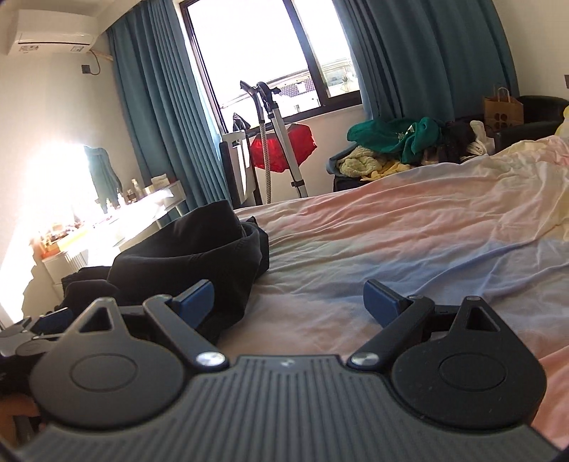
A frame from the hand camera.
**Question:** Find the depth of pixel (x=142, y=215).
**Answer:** Approx. 153 centimeters

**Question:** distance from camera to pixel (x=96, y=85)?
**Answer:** Approx. 157 centimeters

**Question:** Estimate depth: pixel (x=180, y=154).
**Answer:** Approx. 195 centimeters

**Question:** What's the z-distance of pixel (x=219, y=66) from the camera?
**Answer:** Approx. 191 centimeters

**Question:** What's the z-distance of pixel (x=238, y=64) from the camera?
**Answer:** Approx. 188 centimeters

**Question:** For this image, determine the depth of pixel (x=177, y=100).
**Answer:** Approx. 179 centimeters

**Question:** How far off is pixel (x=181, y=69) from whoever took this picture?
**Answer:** Approx. 168 centimeters

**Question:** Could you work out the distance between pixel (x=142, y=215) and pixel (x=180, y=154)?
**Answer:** Approx. 65 centimeters

